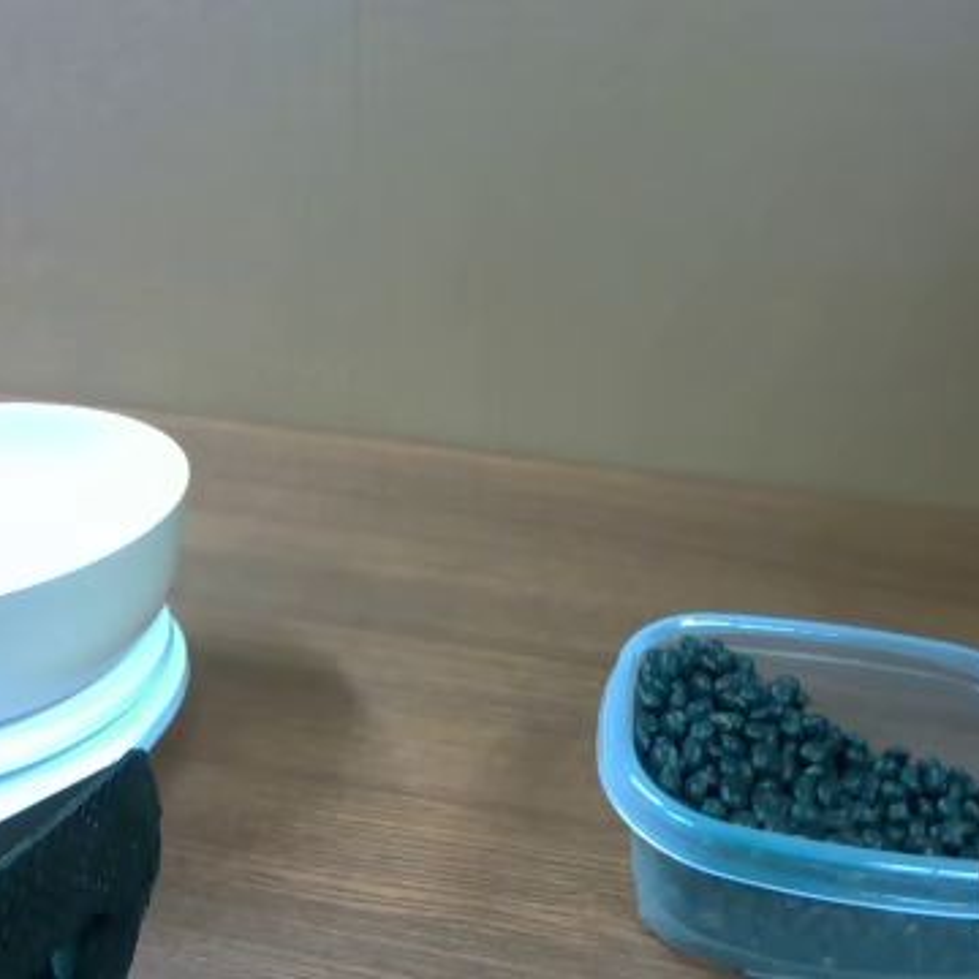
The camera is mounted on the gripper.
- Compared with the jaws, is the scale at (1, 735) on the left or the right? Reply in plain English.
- In this image, the scale at (1, 735) sits on the gripper's left.
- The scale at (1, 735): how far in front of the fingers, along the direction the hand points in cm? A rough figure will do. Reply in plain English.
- The forward offset of the scale at (1, 735) from the gripper's fingertips along the gripper's axis is 16 centimetres.
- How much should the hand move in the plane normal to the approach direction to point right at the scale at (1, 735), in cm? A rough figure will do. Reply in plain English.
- To line the gripper up with the scale at (1, 735) in its own frame, it should move 20 centimetres to the left and 12 centimetres down.
